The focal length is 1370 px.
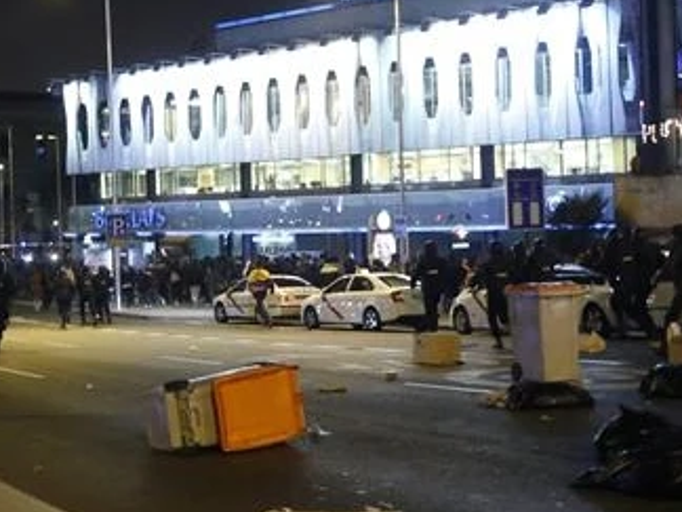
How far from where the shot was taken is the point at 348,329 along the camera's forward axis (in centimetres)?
3191

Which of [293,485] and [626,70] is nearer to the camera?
[293,485]

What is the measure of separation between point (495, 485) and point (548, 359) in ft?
15.5

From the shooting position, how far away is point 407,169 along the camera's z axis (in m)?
57.3

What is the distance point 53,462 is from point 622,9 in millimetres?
40342

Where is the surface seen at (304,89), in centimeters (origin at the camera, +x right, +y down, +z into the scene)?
(-164, -743, 6096)

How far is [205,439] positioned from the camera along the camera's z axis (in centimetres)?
1240

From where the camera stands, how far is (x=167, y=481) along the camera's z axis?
1111 centimetres

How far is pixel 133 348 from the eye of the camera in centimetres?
2711

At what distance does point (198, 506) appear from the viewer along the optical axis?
10.0 m

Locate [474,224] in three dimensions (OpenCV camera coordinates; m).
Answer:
(5.29, -1.26, 54.25)

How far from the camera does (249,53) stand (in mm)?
63433

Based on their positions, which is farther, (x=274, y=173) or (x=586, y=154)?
(x=274, y=173)

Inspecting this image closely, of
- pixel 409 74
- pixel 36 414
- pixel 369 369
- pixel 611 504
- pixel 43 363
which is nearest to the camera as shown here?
pixel 611 504

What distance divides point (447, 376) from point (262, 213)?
4640 cm

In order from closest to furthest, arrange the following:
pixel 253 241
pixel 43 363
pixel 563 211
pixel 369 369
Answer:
pixel 369 369
pixel 43 363
pixel 563 211
pixel 253 241

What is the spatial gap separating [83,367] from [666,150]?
30.3 metres

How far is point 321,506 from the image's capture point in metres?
9.74

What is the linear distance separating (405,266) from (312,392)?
23950mm

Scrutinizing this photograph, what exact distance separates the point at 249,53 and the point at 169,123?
7.69 meters

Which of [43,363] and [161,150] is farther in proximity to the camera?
[161,150]

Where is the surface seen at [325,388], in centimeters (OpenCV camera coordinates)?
(-19, 163, 1690)

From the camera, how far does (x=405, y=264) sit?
40717mm
